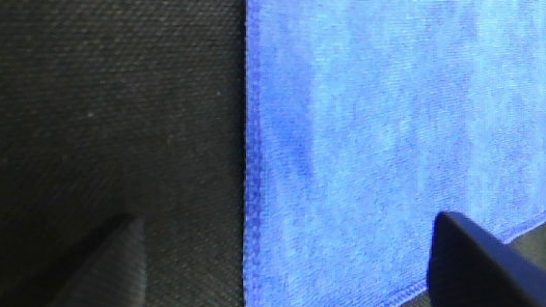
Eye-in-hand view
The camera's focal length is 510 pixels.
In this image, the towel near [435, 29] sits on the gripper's right.
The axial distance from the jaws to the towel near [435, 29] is 11 centimetres.
